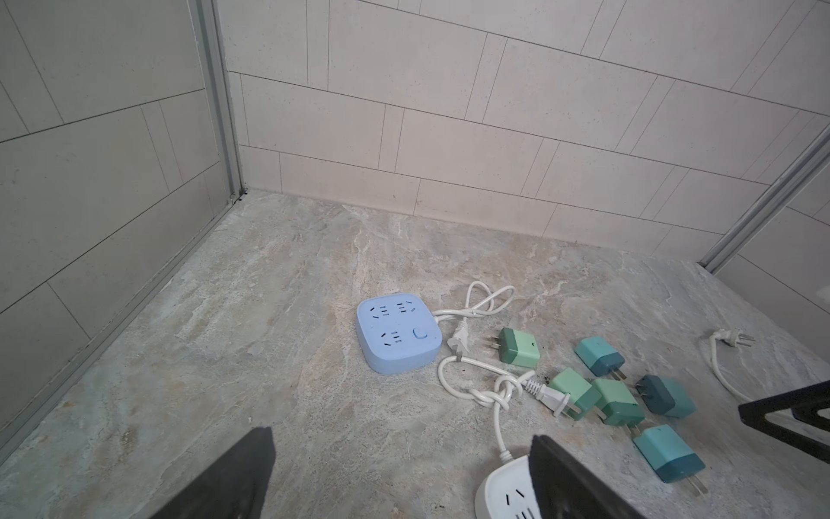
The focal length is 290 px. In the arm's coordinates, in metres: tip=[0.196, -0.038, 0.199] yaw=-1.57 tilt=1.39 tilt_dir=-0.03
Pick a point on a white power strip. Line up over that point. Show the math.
White power strip: at (505, 496)
Spot straight below the gripper: below the image
Offset right in the image: about 0.123 m
Offset up in the image: about 0.044 m
Image right, in the arm's axes = (cos(yaw), sin(yaw)) = (cos(-1.57), sin(-1.57)) = (0.001, -1.000)
Image up, in the arm's axes = (-sin(yaw), cos(yaw)) = (1.000, 0.001)
Move = offset right * image right + offset up * image up = 0.123 * (0.001, -1.000) + 0.044 * (1.000, 0.001) = (0.044, -0.123) m
Goal = tip + move = (0.196, -0.038) + (0.044, -0.123) = (0.240, -0.161) m
Distance to move = sqrt(0.044^2 + (-0.123)^2) = 0.131 m
Lined up before the move (within 0.02 m)? 0.131 >= 0.02, so no
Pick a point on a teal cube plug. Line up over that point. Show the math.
Teal cube plug: at (569, 382)
Spot straight below the gripper: below the image
Offset right in the image: about 0.243 m
Offset up in the image: about 0.160 m
Image right, in the arm's axes = (cos(yaw), sin(yaw)) = (cos(-1.57), sin(-1.57)) = (0.001, -1.000)
Image up, in the arm's axes = (-sin(yaw), cos(yaw)) = (1.000, 0.001)
Move = offset right * image right + offset up * image up = 0.243 * (0.001, -1.000) + 0.160 * (1.000, 0.001) = (0.160, -0.243) m
Goal = tip + move = (0.196, -0.038) + (0.160, -0.243) = (0.356, -0.281) m
Distance to move = sqrt(0.160^2 + (-0.243)^2) = 0.291 m
Lined up before the move (within 0.02 m)? 0.291 >= 0.02, so no
